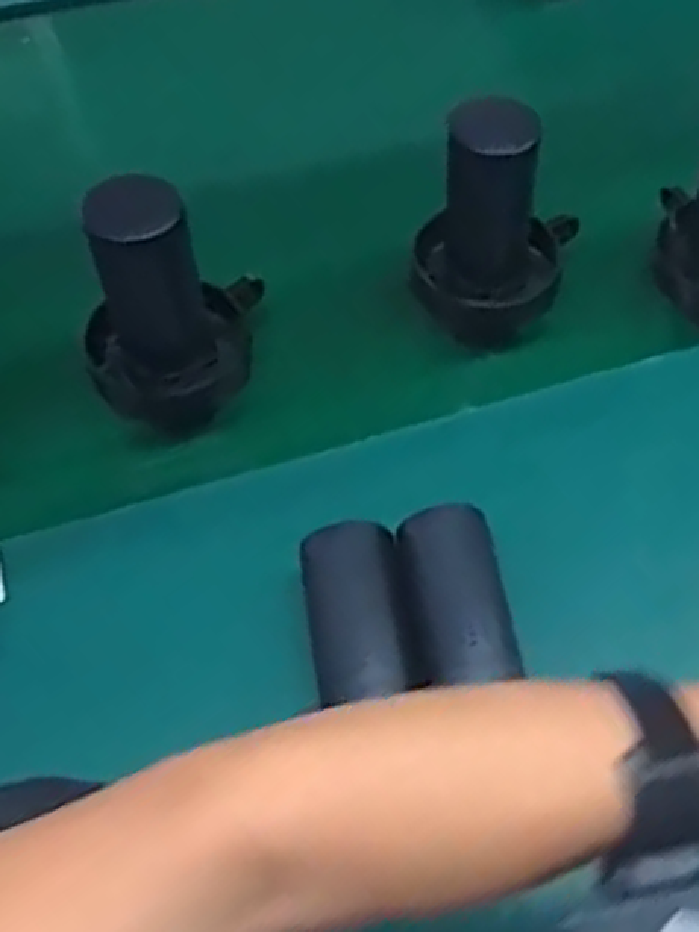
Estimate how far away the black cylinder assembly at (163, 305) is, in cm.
66.8
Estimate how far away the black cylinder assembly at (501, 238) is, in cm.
71.5
